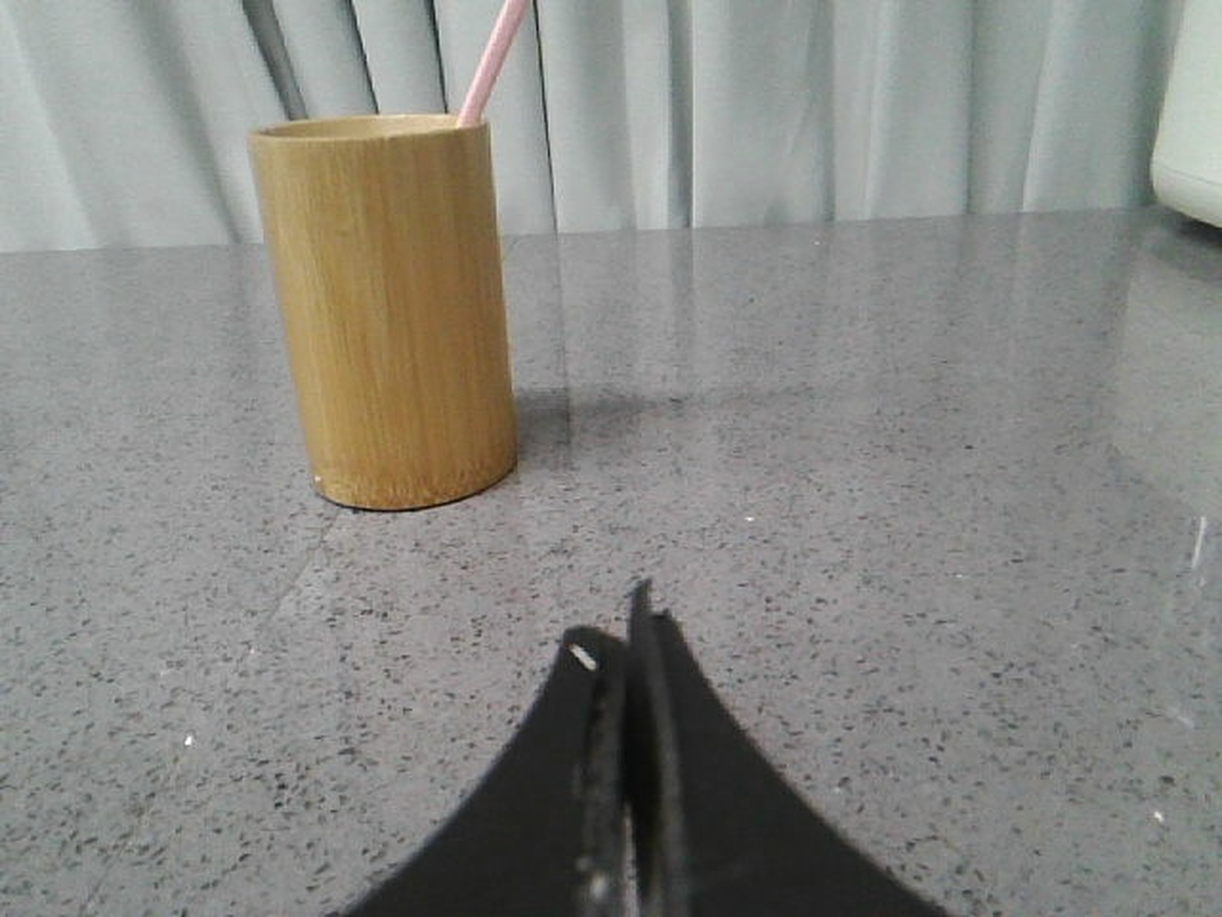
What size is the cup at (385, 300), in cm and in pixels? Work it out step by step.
Real span ≈ 14.9 cm
Endpoints: (367, 116), (405, 506)
Span in pixels = √((405 − 367)² + (506 − 116)²) = 392 px
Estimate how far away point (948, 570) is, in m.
0.290
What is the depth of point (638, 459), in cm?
37.3
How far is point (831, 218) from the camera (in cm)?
74.3
